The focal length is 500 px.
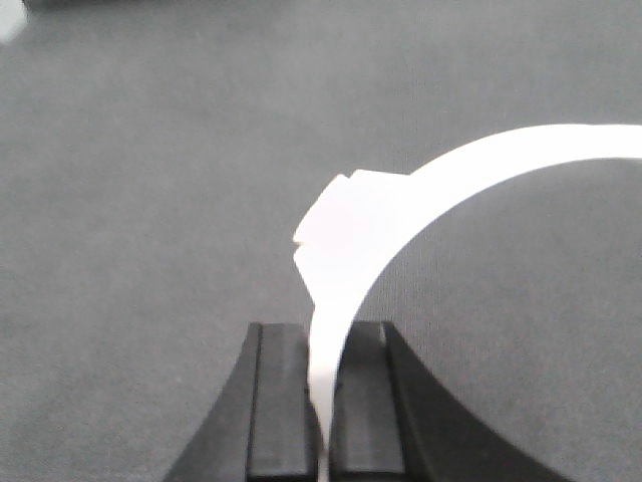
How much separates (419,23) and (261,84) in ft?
0.772

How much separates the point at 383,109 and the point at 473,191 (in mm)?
476

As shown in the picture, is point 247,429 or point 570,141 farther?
point 570,141

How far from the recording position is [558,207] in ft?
1.421

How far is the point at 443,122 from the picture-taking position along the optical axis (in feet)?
1.769

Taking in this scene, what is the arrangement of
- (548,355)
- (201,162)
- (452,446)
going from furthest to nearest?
(201,162), (548,355), (452,446)

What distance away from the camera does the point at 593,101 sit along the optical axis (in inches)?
20.33

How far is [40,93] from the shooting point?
2.430ft

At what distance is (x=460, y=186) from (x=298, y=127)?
0.481 meters

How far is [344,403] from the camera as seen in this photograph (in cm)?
9.0

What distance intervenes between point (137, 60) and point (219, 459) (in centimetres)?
78.0

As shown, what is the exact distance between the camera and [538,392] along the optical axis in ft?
1.095

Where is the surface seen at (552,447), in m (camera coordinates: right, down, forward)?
(0.144, 0.138, 0.310)

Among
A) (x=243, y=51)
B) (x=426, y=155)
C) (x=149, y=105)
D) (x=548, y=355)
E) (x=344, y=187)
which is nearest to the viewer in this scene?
(x=344, y=187)

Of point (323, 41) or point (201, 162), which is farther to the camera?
point (323, 41)

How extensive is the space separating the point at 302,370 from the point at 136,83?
70.4 centimetres

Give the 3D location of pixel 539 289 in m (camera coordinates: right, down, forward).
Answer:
(0.168, 0.050, 0.384)

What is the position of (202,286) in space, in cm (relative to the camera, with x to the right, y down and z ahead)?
(-10.6, 5.6, 44.4)

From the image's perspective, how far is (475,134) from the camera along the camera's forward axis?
20.32 inches

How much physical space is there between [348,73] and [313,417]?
1.938 feet

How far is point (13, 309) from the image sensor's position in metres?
0.462

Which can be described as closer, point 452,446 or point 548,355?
point 452,446

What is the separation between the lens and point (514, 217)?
43.4cm
